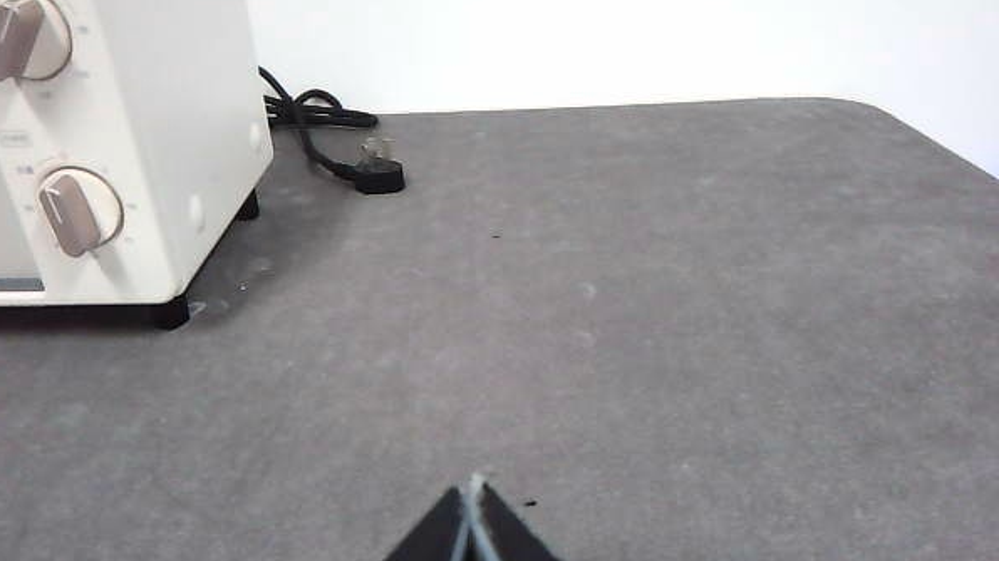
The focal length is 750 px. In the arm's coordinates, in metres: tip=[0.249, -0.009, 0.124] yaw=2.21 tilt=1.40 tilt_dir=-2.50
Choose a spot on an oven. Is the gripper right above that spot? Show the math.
Oven: pixel (86, 126)
Going straight down, the gripper lands: below the picture
Error right in the picture ≈ -0.165 m
Error up in the picture ≈ 0.224 m
Picture right, in the arm's axes = (cos(yaw), sin(yaw)) = (cos(2.21), sin(2.21)) = (-0.597, 0.803)
Picture up, in the arm's axes = (-sin(yaw), cos(yaw)) = (-0.803, -0.597)
Move = error right × picture right + error up × picture up = -0.165 × (-0.597, 0.803) + 0.224 × (-0.803, -0.597) = (-0.081, -0.266) m
Goal = tip + move = (0.249, -0.009) + (-0.081, -0.266) = (0.168, -0.275) m
Distance to move = √((-0.081)² + (-0.266)²) = 0.278 m
Lined up (within 0.02 m)? 0.278 ≥ 0.02, so no
